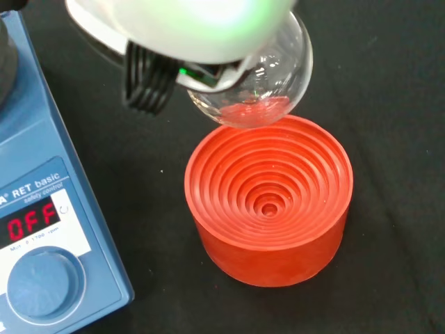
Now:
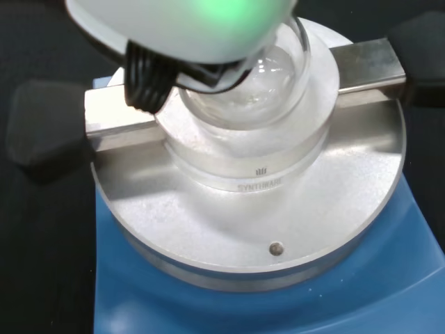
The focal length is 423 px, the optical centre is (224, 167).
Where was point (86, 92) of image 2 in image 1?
out of view
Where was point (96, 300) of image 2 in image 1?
out of view
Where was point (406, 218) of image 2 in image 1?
[31, 91]
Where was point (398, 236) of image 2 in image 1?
[23, 103]
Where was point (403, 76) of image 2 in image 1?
out of view
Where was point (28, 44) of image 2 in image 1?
out of view
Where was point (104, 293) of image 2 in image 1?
out of view
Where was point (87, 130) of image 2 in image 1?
out of view
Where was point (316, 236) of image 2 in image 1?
out of view
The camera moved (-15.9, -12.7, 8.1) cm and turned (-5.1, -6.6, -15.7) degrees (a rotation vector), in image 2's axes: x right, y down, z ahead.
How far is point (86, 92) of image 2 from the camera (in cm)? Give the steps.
Match in image 1: out of view, so can't triangulate
Estimated depth: about 17.7 cm
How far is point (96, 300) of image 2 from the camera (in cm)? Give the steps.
Match in image 1: out of view, so can't triangulate
Estimated depth: about 19.4 cm
